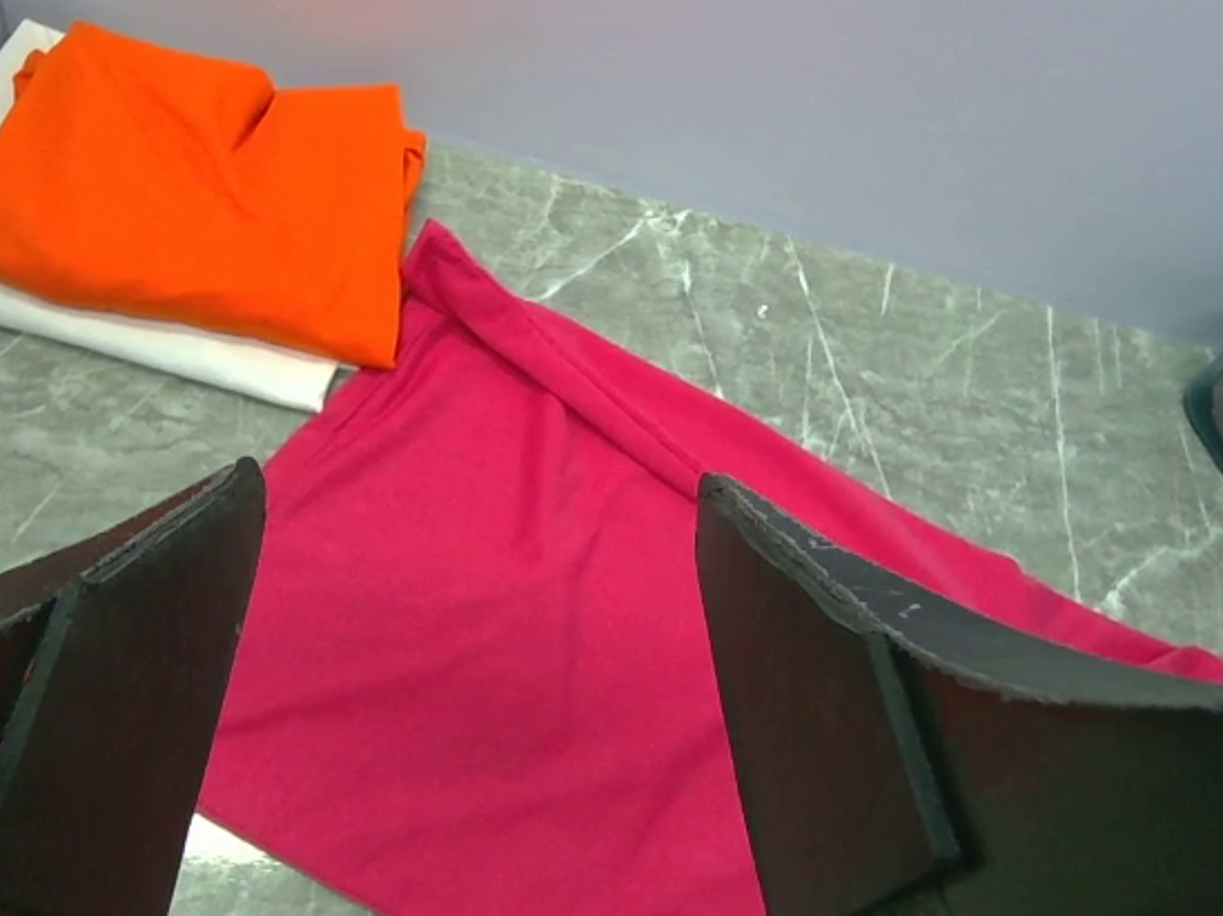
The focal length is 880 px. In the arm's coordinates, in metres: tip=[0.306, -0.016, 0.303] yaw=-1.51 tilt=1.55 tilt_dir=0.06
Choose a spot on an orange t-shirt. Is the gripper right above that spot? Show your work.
Orange t-shirt: at (183, 181)
Where the gripper would land: (318, 826)
Offset right in the image ≈ -0.128 m
Offset up in the image ≈ 0.311 m
Image right, in the arm's axes = (cos(yaw), sin(yaw)) = (cos(-1.51), sin(-1.51)) = (0.061, -0.998)
Image up, in the arm's axes = (-sin(yaw), cos(yaw)) = (0.998, 0.061)
Move = offset right · image right + offset up · image up = -0.128 · (0.061, -0.998) + 0.311 · (0.998, 0.061) = (0.303, 0.147) m
Goal = tip + move = (0.306, -0.016) + (0.303, 0.147) = (0.609, 0.131) m
Distance to move = √(0.303² + 0.147²) = 0.337 m
Lined up (within 0.02 m)? 0.337 ≥ 0.02, so no
